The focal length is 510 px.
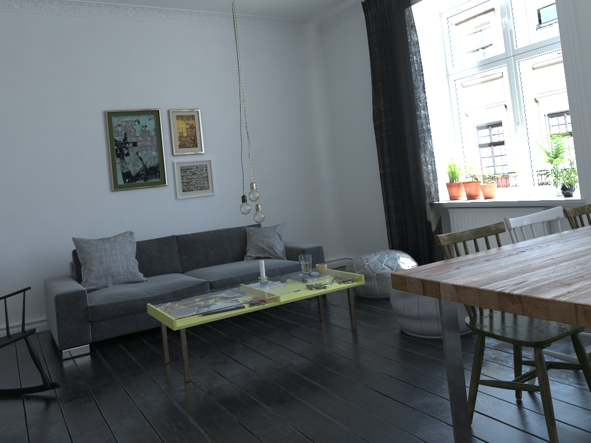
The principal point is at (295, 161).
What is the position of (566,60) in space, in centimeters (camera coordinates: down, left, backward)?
(-75, -202, -379)

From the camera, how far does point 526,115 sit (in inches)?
184

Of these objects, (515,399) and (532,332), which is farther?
(515,399)

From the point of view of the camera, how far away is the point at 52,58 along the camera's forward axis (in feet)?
16.1

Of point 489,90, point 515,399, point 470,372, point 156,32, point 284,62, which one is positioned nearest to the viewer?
point 515,399

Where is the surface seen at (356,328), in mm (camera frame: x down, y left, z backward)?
(1232, -452, -3733)

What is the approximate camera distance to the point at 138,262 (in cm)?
472

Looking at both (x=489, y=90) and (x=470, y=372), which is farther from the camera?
(x=489, y=90)

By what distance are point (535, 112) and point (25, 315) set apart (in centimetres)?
496

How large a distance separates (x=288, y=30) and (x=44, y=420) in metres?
4.83

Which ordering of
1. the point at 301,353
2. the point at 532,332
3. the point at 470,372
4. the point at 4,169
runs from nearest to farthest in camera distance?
the point at 532,332 < the point at 470,372 < the point at 301,353 < the point at 4,169

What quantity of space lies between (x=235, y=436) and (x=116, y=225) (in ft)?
10.6

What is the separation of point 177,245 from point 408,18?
3.18 metres

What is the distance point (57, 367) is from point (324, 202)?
11.7 ft

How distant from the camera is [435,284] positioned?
181cm

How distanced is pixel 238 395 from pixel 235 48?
13.5 feet

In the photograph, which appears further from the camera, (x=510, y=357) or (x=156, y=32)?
(x=156, y=32)

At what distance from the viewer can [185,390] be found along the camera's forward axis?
2903mm

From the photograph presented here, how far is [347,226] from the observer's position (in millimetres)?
6359

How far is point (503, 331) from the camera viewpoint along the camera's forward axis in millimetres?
2007

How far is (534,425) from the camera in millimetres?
2126

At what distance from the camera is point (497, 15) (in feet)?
15.9

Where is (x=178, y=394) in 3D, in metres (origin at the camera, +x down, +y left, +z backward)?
(1.31, 0.66, -2.85)
